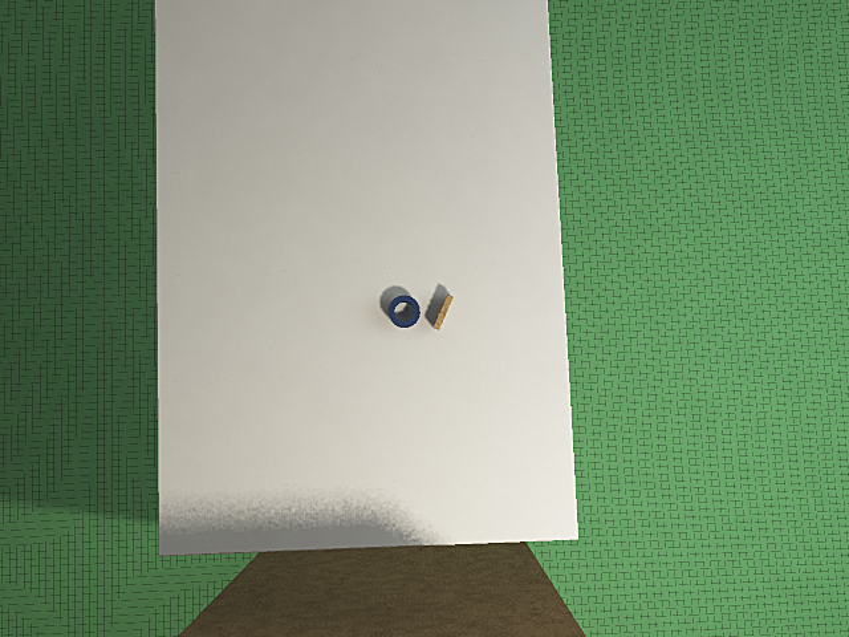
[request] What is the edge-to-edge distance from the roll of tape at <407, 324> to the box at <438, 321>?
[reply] 26 mm
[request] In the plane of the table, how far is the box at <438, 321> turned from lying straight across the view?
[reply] 66 deg
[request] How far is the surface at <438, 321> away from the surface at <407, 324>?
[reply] 47 mm
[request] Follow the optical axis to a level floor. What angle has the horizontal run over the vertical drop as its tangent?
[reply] 5 deg
